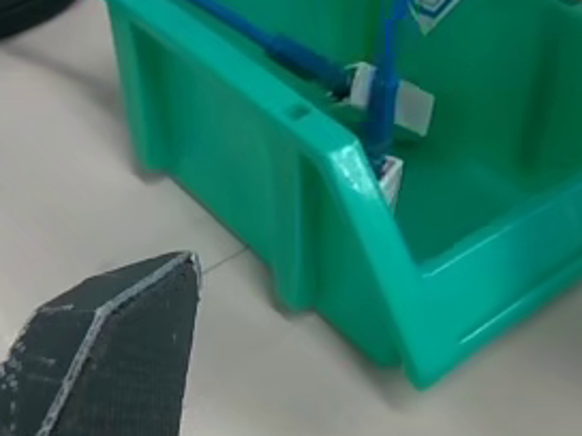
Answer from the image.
How far is the surface at (480, 240) to the surface at (193, 129) in centimeters? -> 10.7
Tell me which of the surface at (294, 234) and the surface at (80, 169) sits nearer to the lens. -> surface at (294, 234)
Which one's further back, the surface at (20, 150) or the surface at (193, 129)? -> surface at (20, 150)
For this image, is the camera closer to the surface at (337, 150) or not, when compared with the surface at (345, 22)? -> yes
what depth is the surface at (480, 240) at
Give it in centimeters. -> 22.3
